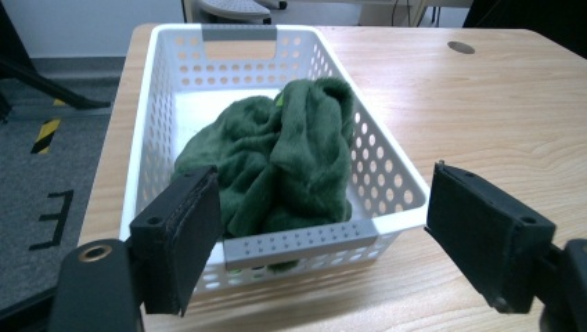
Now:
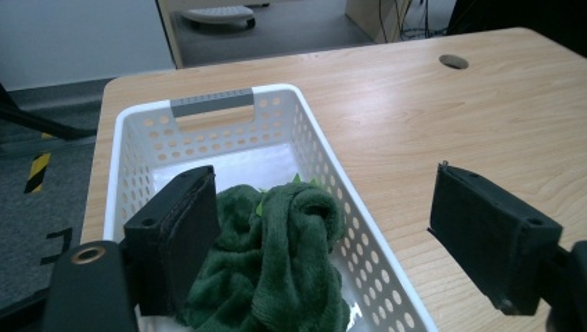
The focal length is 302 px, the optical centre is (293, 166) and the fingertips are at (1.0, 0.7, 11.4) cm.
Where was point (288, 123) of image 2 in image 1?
[305, 65]
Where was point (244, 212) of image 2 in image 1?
[263, 108]
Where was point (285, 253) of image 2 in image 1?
[303, 119]
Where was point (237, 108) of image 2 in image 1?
[260, 43]
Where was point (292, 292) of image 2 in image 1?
[307, 150]
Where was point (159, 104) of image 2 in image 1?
[191, 26]
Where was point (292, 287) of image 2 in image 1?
[307, 146]
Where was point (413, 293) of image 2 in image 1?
[414, 171]
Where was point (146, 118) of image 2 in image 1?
[177, 36]
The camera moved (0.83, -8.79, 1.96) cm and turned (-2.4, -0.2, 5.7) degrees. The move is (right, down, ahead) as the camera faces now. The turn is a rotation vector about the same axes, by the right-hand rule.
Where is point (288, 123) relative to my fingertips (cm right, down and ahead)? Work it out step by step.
Same point in image 1: (305, 65)
Lens distortion: small
With the camera's turn undone = (305, 65) rotated by (2.4, 0.2, -5.7) degrees = (295, 50)
Shift in y = 50 − 123 = -73 px
Pixels from centre = 50 − 166 = -116 px
Depth = (focal length × move down − pixels from centre × move ahead) / shift = (302 × (-8.79) − (-116) × 1.96) / (-73) = (-2654.58 − (-227.36)) / (-73) = -2427.22 / (-73) = 33.2 cm
Right of the camera = (x − centre x) × depth / focal length = (288 − 293) × 33.2 / 302 = -0.5 cm
Down from the camera = (y − centre y) × depth / focal length = (123 − 166) × 33.2 / 302 = -4.7 cm
From the fingertips = (right, down, depth) − fingertips = (-0.5, -4.7, 33.2) − (1.0, 0.7, 11.4) = (-1.5, -5.4, 21.8) cm
Between the fingers? no
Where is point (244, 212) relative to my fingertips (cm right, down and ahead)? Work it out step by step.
Same point in image 1: (263, 108)
Lens distortion: small
With the camera's turn undone = (263, 108) rotated by (2.4, 0.2, -5.7) degrees = (258, 98)
Shift in y = 98 − 212 = -114 px
Pixels from centre = 98 − 166 = -68 px
Depth = (focal length × move down − pixels from centre × move ahead) / shift = (302 × (-8.79) − (-68) × 1.96) / (-114) = (-2654.58 − (-133.28)) / (-114) = -2521.3 / (-114) = 22.1 cm
Right of the camera = (x − centre x) × depth / focal length = (244 − 293) × 22.1 / 302 = -3.6 cm
Down from the camera = (y − centre y) × depth / focal length = (212 − 166) × 22.1 / 302 = 3.4 cm
From the fingertips = (right, down, depth) − fingertips = (-3.6, 3.4, 22.1) − (1.0, 0.7, 11.4) = (-4.6, 2.7, 10.7) cm
Between the fingers? no
